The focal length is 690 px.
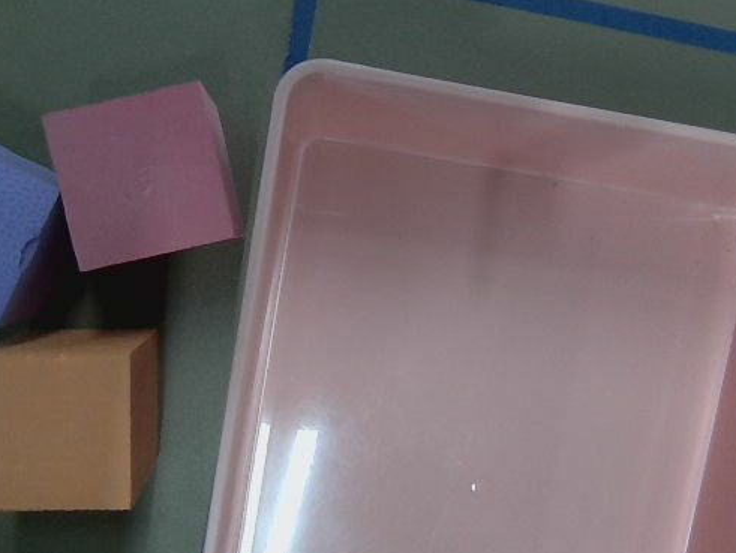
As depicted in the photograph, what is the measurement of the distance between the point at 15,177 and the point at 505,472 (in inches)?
9.78

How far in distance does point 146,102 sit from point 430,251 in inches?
5.56

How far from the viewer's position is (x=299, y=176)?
0.311 metres

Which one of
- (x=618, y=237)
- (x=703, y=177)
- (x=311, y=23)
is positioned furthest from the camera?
(x=618, y=237)

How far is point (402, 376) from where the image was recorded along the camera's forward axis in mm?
323

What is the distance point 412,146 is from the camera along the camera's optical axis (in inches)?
12.01

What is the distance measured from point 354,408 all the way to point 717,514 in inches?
6.98

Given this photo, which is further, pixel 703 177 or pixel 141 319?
pixel 141 319

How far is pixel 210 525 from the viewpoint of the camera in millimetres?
213

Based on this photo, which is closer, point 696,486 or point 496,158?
point 496,158

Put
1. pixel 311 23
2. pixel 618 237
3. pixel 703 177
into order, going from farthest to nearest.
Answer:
1. pixel 618 237
2. pixel 311 23
3. pixel 703 177

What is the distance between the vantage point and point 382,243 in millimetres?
317

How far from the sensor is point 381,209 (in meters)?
0.316

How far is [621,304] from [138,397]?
0.728 ft

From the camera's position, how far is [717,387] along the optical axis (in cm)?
34.1

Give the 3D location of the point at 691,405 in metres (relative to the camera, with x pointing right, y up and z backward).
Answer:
(0.155, -0.062, -0.341)

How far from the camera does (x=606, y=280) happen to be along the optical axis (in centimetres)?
33.1

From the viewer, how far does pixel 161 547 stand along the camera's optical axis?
0.316m

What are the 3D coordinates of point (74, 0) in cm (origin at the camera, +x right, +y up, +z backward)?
(-12.7, 12.0, -29.4)

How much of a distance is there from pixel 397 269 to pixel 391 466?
0.306 ft

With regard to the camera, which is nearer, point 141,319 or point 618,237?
point 141,319

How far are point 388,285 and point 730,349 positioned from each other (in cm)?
16.7

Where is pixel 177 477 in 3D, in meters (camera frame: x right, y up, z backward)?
(-0.088, -0.093, -0.315)
